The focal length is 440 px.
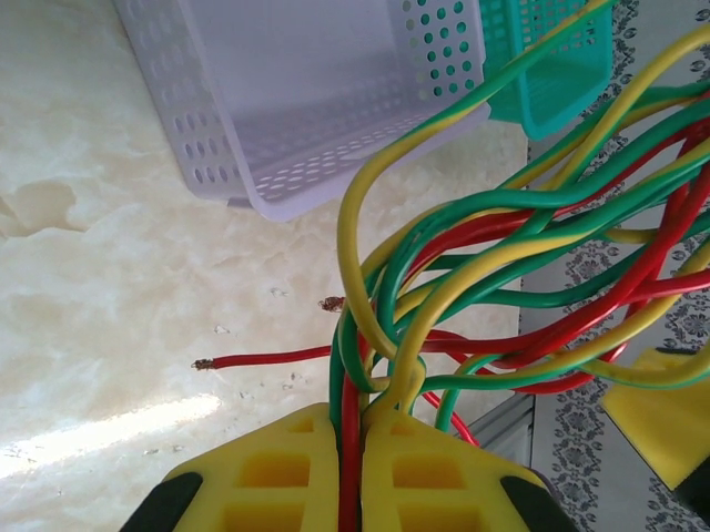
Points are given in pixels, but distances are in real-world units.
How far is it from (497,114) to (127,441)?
38.0 centimetres

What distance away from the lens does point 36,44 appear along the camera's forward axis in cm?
21.2

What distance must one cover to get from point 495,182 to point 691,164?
1.643 feet

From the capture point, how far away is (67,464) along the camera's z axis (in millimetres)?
238

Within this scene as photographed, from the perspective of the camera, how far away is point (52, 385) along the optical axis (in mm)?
229

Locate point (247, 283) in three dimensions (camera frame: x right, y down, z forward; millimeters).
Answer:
(-71, 10, 310)

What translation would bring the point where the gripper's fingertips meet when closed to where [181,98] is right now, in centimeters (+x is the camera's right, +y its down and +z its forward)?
(-8.7, -12.3, 13.1)

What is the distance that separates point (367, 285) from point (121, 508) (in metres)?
0.26

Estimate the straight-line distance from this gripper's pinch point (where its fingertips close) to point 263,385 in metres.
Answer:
0.25

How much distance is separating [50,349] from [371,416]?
0.22 meters

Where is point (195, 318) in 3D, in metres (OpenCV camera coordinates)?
(-0.099, 0.032, 0.284)

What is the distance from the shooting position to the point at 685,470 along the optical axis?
17.2cm

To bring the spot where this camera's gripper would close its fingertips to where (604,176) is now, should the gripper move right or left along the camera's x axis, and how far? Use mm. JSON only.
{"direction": "right", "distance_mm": 49}

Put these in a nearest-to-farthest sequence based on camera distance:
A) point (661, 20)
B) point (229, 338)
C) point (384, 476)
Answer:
point (384, 476)
point (229, 338)
point (661, 20)

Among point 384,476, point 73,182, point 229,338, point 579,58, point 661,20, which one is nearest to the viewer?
point 384,476

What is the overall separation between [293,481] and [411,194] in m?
0.39

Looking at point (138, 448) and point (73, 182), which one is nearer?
point (73, 182)

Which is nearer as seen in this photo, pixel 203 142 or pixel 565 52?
pixel 203 142

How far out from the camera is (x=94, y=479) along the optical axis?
0.25m

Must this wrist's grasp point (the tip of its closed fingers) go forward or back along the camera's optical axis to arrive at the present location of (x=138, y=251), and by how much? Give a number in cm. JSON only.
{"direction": "forward", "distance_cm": 16.1}

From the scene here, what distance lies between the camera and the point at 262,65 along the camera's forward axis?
300mm

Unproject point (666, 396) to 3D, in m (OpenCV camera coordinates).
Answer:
(0.120, 0.048, 0.163)

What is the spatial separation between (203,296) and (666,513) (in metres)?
0.71

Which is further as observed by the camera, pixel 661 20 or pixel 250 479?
pixel 661 20

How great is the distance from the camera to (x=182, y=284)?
27.6cm

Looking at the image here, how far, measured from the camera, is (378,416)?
0.09 meters

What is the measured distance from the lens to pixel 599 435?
65.7cm
